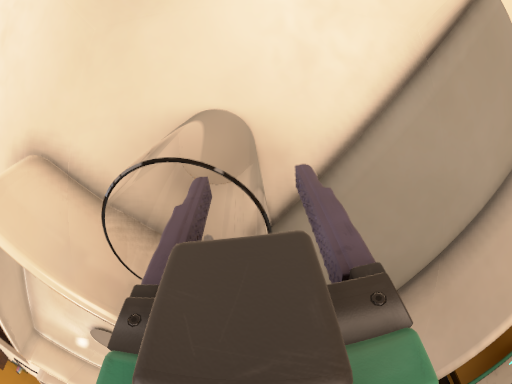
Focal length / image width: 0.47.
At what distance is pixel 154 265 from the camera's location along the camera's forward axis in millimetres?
89

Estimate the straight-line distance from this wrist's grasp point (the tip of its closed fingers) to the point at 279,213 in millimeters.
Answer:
87

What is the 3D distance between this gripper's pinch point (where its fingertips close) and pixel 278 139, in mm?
61

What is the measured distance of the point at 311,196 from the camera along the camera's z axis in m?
0.124

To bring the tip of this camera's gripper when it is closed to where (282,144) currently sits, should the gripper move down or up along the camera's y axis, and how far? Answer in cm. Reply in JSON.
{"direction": "up", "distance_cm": 3.5}

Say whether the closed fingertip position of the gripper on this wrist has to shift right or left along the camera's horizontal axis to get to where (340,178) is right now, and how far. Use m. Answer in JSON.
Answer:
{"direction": "right", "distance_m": 0.075}

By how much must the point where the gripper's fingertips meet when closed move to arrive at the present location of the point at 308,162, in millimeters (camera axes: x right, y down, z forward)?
(52, -20, 52)

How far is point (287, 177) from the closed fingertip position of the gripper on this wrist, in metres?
0.067

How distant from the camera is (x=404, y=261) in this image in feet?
0.810

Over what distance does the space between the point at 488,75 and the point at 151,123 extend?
34.0 cm

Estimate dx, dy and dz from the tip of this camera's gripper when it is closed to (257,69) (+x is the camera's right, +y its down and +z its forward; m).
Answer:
(0.004, -0.093, 0.011)

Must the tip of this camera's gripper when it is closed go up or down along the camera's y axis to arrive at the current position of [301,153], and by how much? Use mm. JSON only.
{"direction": "up", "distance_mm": 28}

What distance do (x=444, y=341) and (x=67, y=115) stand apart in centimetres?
49.4

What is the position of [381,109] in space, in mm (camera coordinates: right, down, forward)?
(119, -78, 196)

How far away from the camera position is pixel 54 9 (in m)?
0.127

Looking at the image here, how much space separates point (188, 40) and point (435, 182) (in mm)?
265

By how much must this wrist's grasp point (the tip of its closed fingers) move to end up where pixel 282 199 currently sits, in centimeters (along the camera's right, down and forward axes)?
(2.9, 1.5, 7.0)

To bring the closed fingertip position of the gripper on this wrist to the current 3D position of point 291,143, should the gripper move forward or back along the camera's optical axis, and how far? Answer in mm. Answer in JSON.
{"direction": "forward", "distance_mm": 43}

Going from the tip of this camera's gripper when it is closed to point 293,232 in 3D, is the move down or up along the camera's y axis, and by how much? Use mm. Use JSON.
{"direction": "down", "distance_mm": 16}

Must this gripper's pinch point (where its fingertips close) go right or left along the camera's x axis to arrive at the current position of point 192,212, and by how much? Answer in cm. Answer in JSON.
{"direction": "left", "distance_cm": 3.1}
